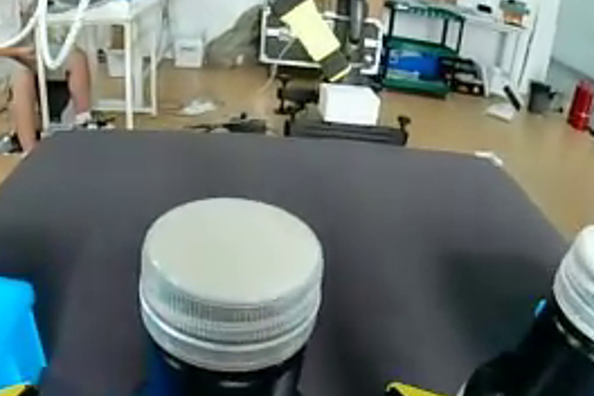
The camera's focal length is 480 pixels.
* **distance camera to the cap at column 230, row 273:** 0.093 m
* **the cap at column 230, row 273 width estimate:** 0.037 m
